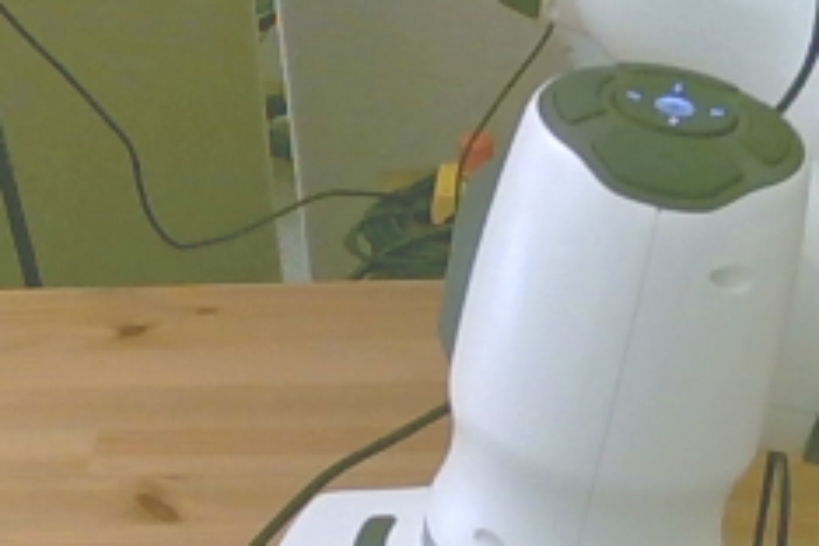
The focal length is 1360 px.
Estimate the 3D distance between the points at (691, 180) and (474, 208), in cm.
9.9
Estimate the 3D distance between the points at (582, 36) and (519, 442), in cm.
31.7
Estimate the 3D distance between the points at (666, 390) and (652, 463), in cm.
2.1
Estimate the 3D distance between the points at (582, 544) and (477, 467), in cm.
3.6
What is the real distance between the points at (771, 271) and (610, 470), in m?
0.063
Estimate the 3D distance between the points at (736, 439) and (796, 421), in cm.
8.4
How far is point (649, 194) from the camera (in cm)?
32.1
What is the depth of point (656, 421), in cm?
33.7
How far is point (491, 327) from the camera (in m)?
0.352
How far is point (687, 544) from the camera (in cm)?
36.5
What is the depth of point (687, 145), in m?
0.327
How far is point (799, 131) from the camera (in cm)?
34.9
